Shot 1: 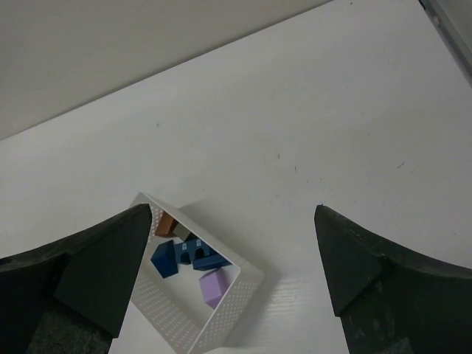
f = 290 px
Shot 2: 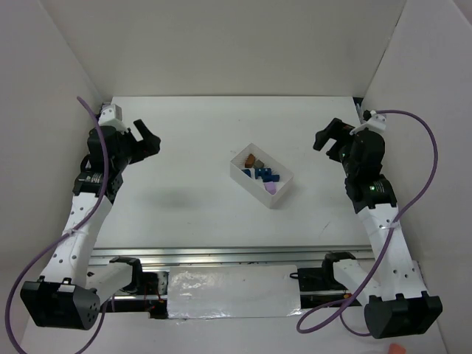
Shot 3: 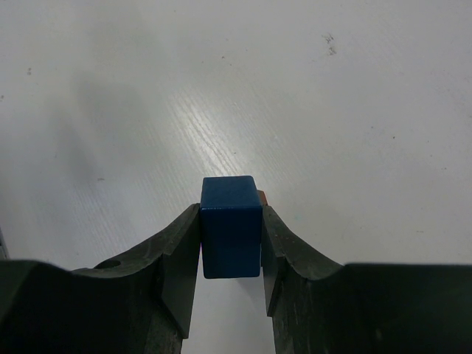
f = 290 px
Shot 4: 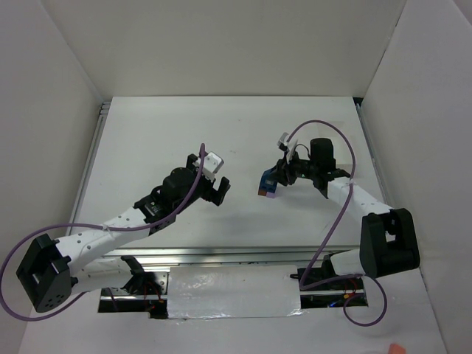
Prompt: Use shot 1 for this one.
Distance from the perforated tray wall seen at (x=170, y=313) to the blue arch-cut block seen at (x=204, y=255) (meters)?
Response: Approx. 0.097 metres

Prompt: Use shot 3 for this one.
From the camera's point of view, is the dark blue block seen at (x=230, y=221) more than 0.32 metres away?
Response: No

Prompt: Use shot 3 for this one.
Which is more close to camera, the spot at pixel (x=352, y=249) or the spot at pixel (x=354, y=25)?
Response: The spot at pixel (x=352, y=249)

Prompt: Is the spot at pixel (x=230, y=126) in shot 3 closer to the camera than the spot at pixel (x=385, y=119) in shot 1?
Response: Yes

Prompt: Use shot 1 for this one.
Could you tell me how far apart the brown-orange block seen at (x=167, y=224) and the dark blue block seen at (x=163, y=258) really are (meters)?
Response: Approx. 0.054 metres

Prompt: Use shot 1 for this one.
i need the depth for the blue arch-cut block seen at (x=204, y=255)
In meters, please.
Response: Approx. 0.440 metres

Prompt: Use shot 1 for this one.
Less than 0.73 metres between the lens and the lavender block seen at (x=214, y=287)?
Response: Yes

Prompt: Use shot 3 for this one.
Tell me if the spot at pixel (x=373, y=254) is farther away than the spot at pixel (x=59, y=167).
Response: No

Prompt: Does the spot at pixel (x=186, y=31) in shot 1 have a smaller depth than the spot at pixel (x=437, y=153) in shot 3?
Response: No

